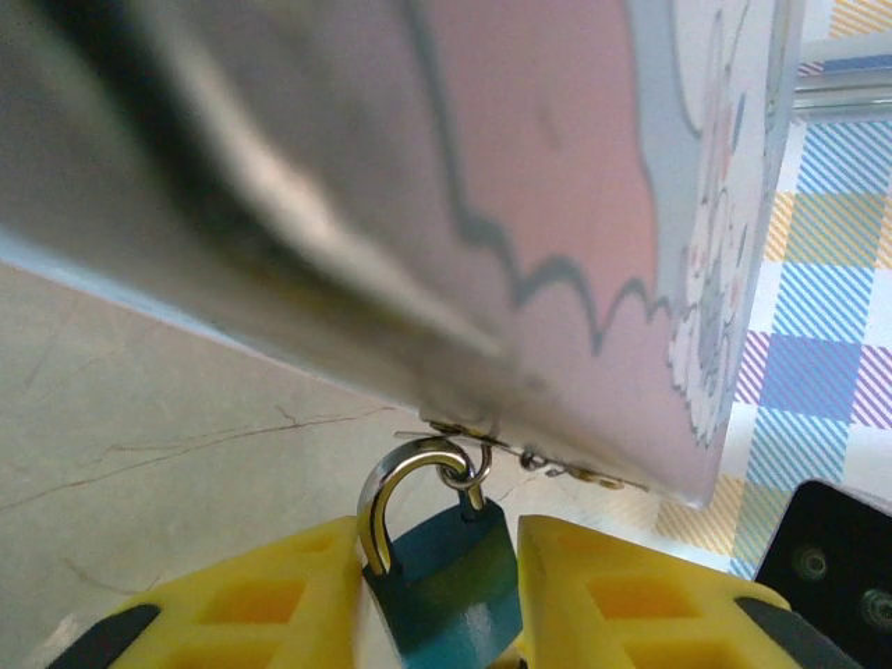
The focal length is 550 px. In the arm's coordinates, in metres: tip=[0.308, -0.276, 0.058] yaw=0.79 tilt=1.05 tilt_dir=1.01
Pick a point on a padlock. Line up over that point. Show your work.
Padlock: at (443, 581)
Spot straight below the gripper: (442, 543)
Gap right in the image ≈ -0.004 m
Gap up in the image ≈ -0.005 m
Image right, in the arm's axes = (cos(yaw), sin(yaw)) = (cos(0.79), sin(0.79)) = (0.704, 0.710)
Image up, in the arm's axes = (-sin(yaw), cos(yaw)) = (-0.710, 0.704)
Move = gap right · image right + gap up · image up = -0.004 · (0.704, 0.710) + (-0.005) · (-0.710, 0.704) = (0.001, -0.006) m
Goal = tip + move = (0.308, -0.276) + (0.001, -0.006) = (0.309, -0.282) m
Length of the move = √(0.001² + (-0.006)²) = 0.006 m
Already lined up (within 0.02 m)? 0.006 < 0.02, so yes
